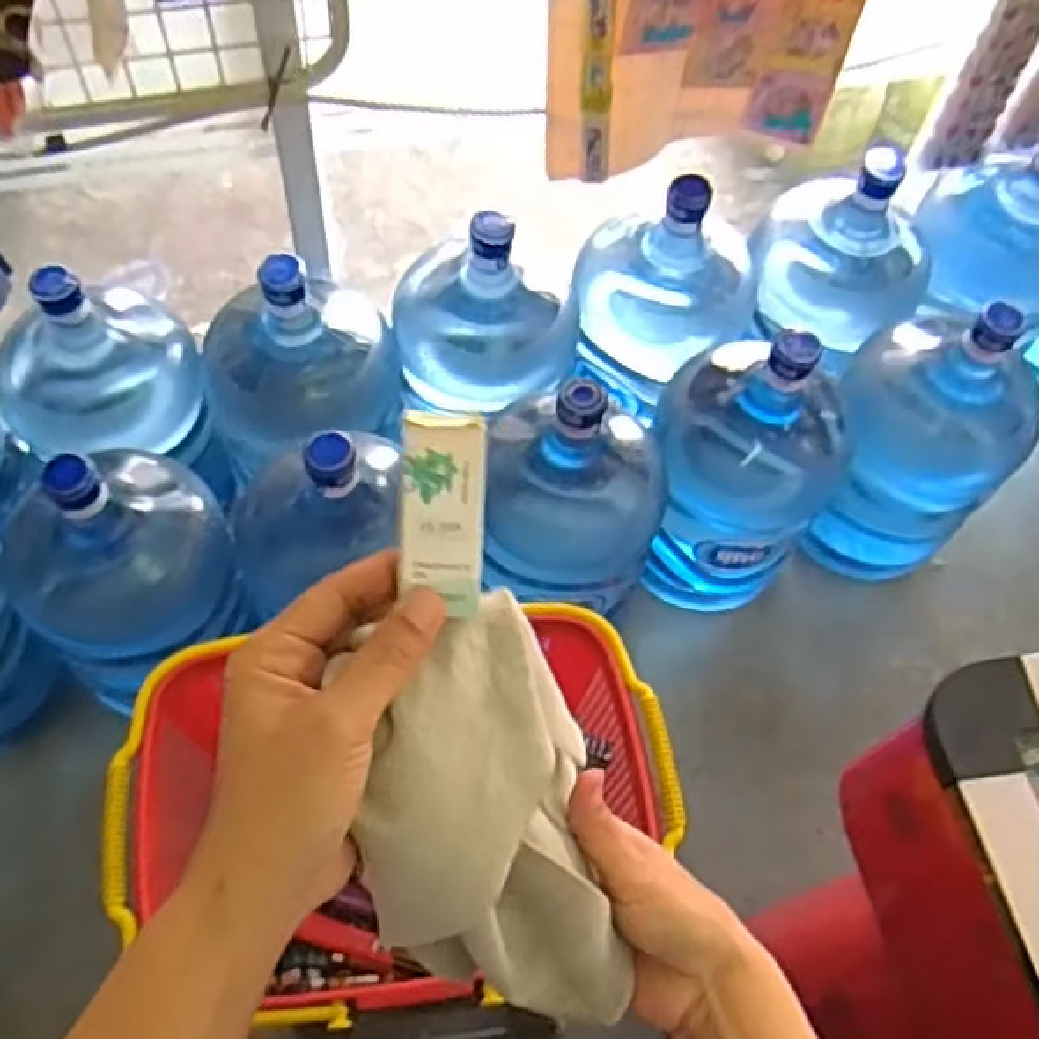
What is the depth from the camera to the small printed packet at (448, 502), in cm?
34.9
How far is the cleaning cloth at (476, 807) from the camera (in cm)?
41.0
